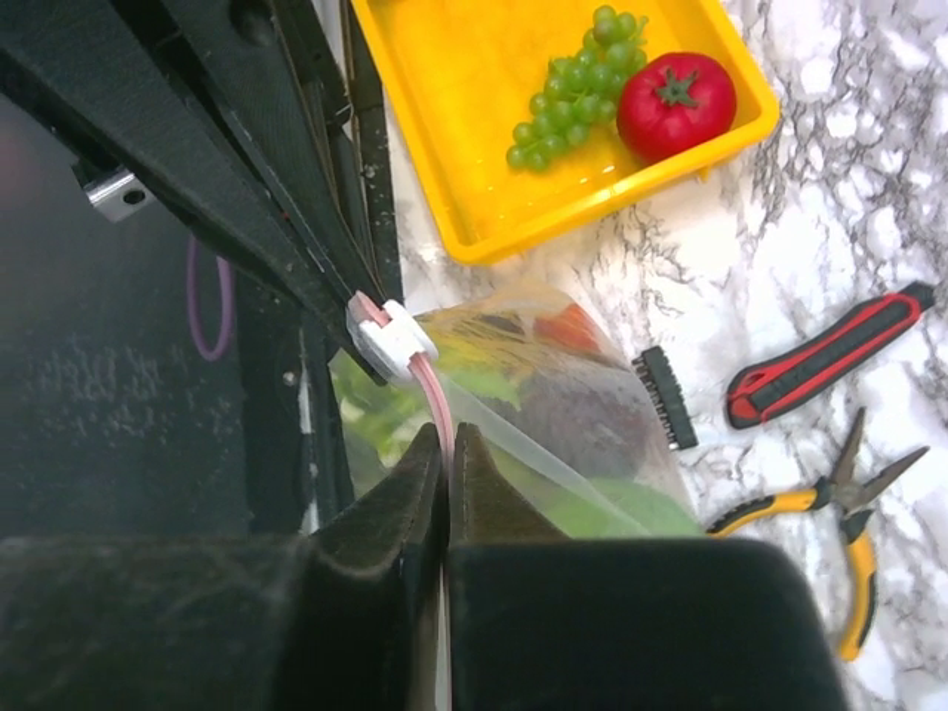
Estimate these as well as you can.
Q: The red utility knife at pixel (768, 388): left or right of the hand?
A: Right, no doubt.
Q: How far do I need to slide sideways to line up with the red tomato at pixel (679, 102)?
A: 14.7 centimeters right or so.
Q: Forward gap along the tool axis between gripper tips and the red utility knife?
A: The red utility knife is 16.0 centimeters ahead.
